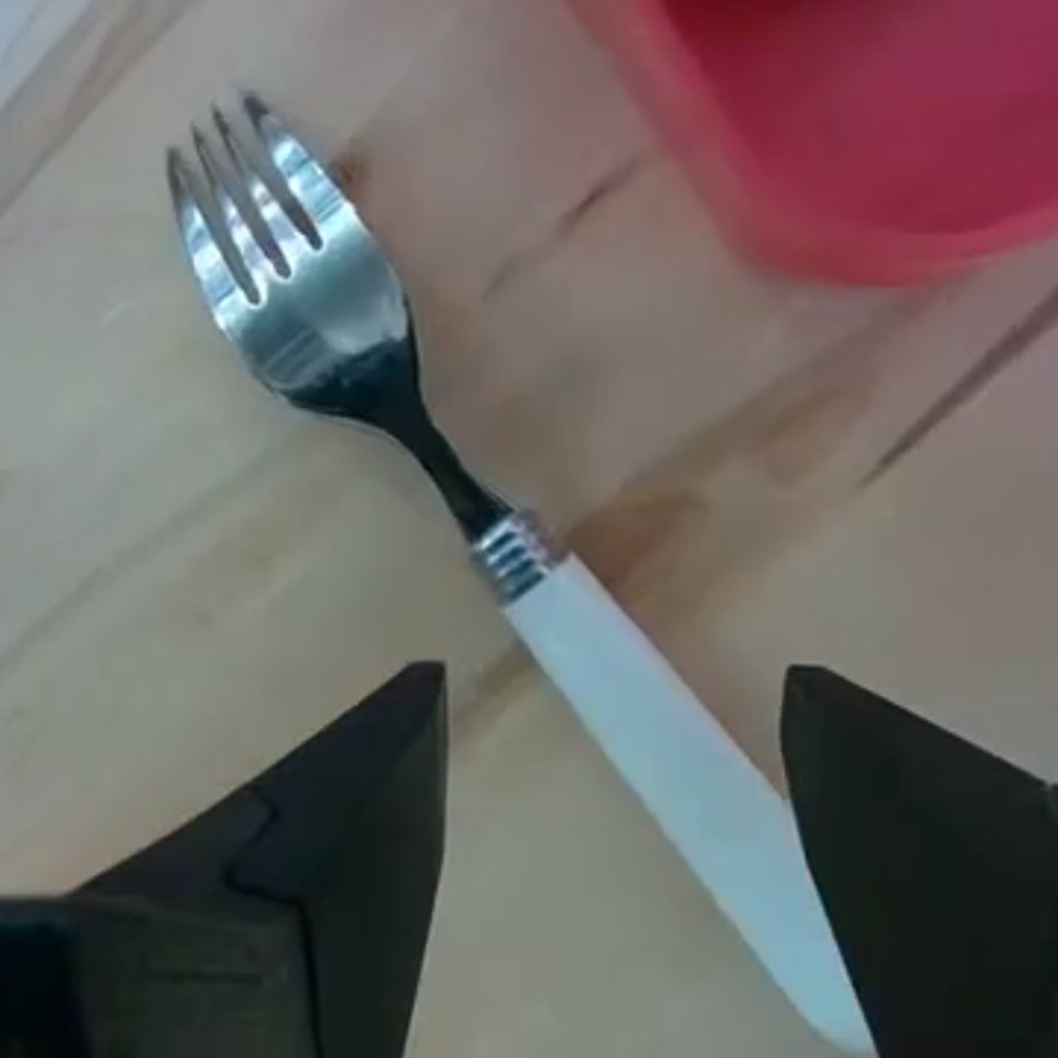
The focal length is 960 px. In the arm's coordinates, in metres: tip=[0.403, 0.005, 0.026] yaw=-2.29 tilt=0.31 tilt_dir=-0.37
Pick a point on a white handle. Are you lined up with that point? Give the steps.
White handle: pixel (648, 724)
Spot straight below the gripper: (622, 666)
Offset right in the picture ~ 0.004 m
Offset up in the picture ~ -0.009 m
Picture right, in the arm's axes = (cos(yaw), sin(yaw)) = (cos(-2.29), sin(-2.29)) = (-0.659, -0.752)
Picture up, in the arm's axes = (-sin(yaw), cos(yaw)) = (0.752, -0.659)
Move = offset right * picture right + offset up * picture up = 0.004 * (-0.659, -0.752) + (-0.009) * (0.752, -0.659) = (-0.009, 0.003) m
New position = tip + move = (0.403, 0.005) + (-0.009, 0.003) = (0.394, 0.008) m
Length of the move = sqrt((-0.009)**2 + 0.003**2) = 0.009 m
Lined up (within 0.02 m)? 0.009 < 0.02, so yes
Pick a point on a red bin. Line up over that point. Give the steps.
Red bin: pixel (994, 119)
Spot straight below the gripper: (622, 666)
Offset right in the picture ~ 0.050 m
Offset up in the picture ~ 0.074 m
Picture right, in the arm's axes = (cos(yaw), sin(yaw)) = (cos(-2.29), sin(-2.29)) = (-0.659, -0.752)
Picture up, in the arm's axes = (-sin(yaw), cos(yaw)) = (0.752, -0.659)
Move = offset right * picture right + offset up * picture up = 0.050 * (-0.659, -0.752) + 0.074 * (0.752, -0.659) = (0.023, -0.086) m
New position = tip + move = (0.403, 0.005) + (0.023, -0.086) = (0.426, -0.081) m
Length of the move = sqrt(0.023**2 + (-0.086)**2) = 0.089 m
Lined up before moving (within 0.02 m)? 0.089 >= 0.02, so no
